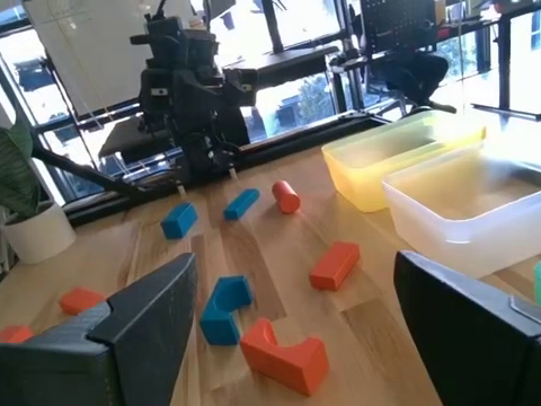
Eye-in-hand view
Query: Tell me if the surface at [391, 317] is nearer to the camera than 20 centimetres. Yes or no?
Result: no
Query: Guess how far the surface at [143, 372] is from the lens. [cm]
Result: 7.0
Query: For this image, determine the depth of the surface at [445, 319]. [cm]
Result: 8.1
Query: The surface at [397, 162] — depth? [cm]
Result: 44.0
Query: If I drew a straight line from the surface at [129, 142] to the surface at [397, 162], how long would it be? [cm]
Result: 84.2
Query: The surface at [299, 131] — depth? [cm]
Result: 85.0
